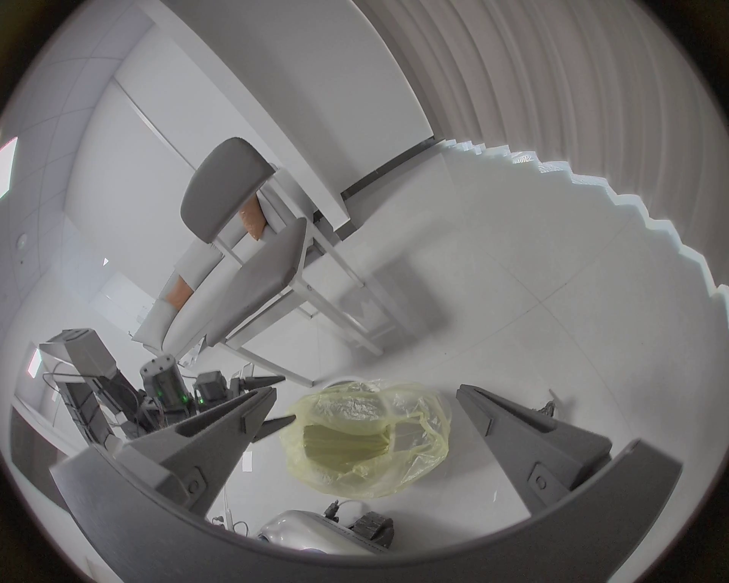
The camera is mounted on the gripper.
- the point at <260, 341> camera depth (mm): 1167
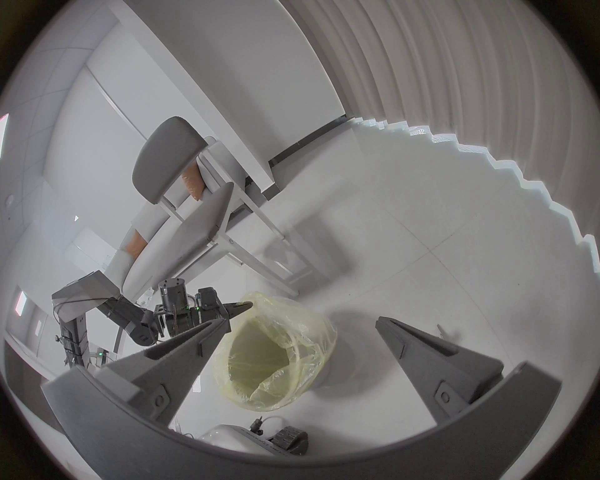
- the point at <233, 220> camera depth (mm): 1482
